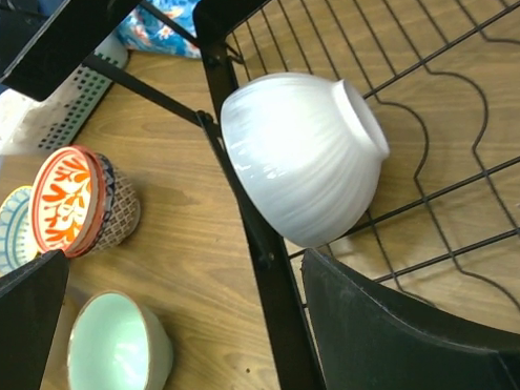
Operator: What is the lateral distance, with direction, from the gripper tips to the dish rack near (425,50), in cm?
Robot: 17.5 centimeters right or so.
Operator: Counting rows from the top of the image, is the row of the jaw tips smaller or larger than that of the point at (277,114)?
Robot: The row number is larger for the jaw tips.
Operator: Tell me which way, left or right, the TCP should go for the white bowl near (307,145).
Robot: For the white bowl near (307,145), it's right.
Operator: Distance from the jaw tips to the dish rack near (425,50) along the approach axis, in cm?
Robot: Still 19.9 centimeters.
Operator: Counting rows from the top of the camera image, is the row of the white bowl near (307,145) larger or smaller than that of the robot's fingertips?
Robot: The row number is smaller for the white bowl near (307,145).
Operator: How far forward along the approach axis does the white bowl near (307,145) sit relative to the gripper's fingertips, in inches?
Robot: 3.3 inches ahead.
